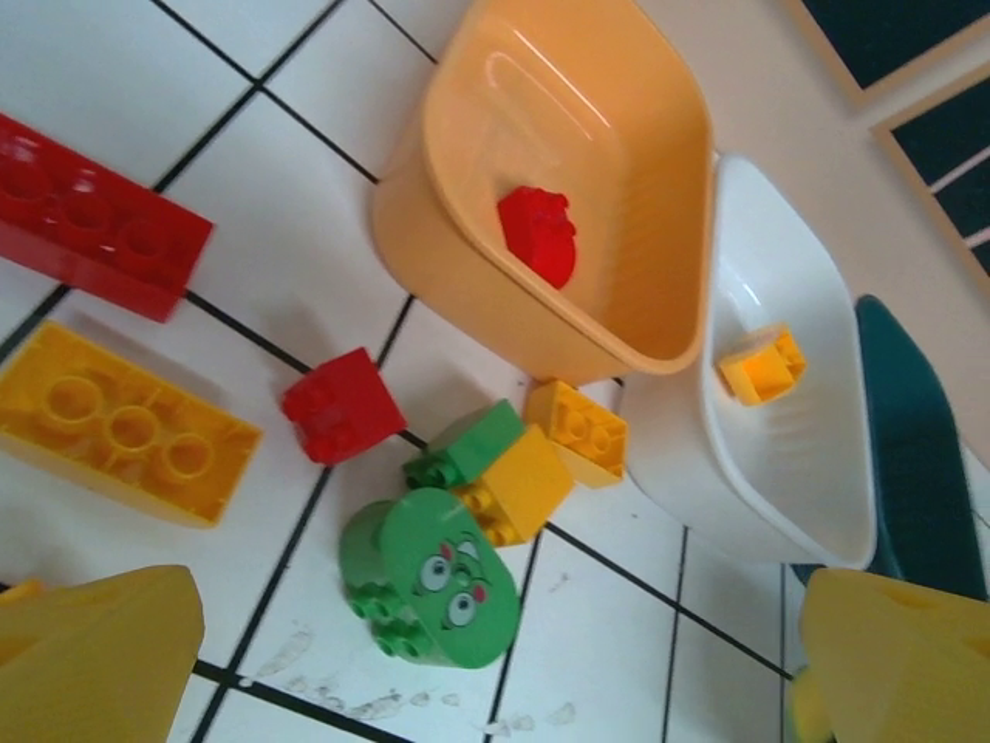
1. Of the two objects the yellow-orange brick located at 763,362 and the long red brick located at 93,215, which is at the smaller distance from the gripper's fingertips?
The long red brick.
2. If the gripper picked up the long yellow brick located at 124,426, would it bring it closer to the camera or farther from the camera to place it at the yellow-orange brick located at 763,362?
Farther.
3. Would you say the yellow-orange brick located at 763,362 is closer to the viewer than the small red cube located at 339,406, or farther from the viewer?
Farther.
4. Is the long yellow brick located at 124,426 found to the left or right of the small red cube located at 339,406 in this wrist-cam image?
Left.
